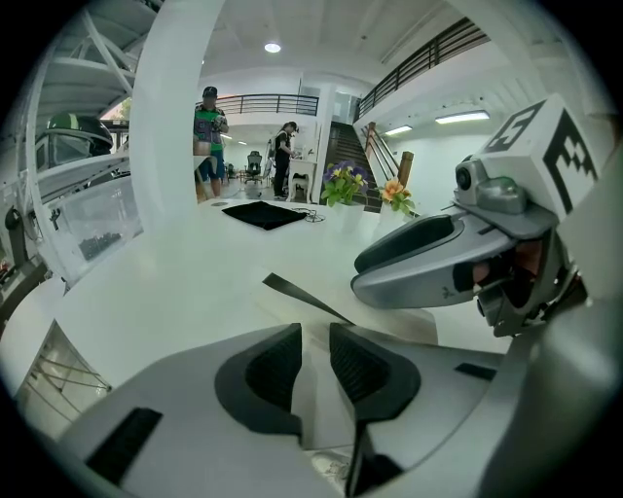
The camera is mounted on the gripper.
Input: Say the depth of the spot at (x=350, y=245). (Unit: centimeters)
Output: 28.4
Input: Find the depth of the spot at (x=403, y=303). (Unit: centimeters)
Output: 8.5
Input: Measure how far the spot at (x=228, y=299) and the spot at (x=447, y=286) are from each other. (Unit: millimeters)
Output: 185
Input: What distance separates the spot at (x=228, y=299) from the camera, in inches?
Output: 5.6
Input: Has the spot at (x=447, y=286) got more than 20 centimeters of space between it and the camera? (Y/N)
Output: N
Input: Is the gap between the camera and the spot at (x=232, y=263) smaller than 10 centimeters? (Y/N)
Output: N
